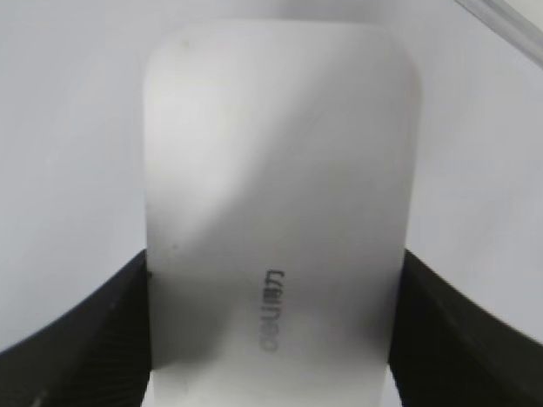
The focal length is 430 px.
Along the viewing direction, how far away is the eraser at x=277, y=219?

94 mm

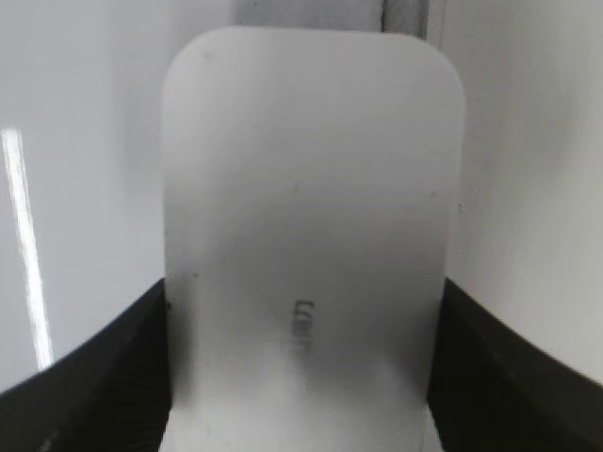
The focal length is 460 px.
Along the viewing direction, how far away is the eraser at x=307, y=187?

93 mm

